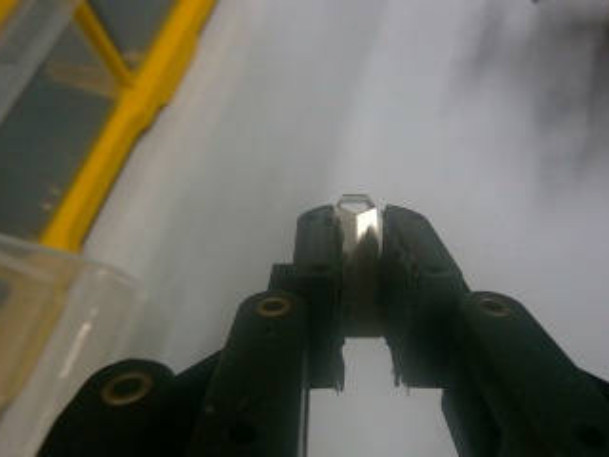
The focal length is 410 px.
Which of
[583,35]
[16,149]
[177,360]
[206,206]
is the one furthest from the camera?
[583,35]

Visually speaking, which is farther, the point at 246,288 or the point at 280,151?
the point at 280,151

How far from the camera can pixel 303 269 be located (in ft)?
0.265

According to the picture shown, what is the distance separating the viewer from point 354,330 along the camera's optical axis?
0.297 feet

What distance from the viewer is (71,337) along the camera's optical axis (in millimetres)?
121

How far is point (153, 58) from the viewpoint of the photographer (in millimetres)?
266

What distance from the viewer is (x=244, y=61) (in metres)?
0.293

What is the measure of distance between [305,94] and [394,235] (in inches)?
8.26

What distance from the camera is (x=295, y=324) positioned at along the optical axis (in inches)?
2.68

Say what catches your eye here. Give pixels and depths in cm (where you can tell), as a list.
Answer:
- white tabletop (505, 172): 24.8 cm
- clear plastic drawer (2, 315)

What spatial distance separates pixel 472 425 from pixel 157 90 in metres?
0.261

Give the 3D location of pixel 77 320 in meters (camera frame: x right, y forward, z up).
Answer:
(-0.067, 0.123, -0.027)

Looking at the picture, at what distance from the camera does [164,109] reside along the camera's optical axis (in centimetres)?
28.1

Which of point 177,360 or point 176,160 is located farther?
point 176,160

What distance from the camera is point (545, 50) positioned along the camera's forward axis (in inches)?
11.11

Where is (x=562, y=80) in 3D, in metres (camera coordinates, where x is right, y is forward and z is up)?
(0.175, 0.272, 0.100)

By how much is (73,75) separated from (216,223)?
0.346ft

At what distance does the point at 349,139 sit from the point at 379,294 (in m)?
0.187
